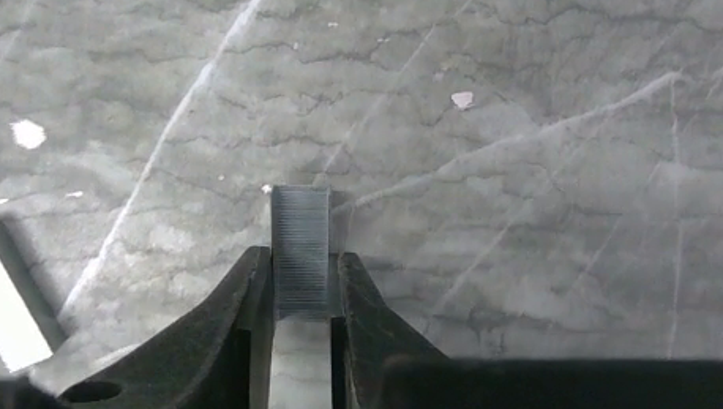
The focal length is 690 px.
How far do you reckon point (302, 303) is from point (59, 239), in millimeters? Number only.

59

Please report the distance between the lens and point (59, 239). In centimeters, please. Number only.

15.8

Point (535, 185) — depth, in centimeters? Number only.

15.6

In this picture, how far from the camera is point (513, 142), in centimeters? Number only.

15.4

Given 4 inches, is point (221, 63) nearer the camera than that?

No.

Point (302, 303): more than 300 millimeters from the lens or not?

No.

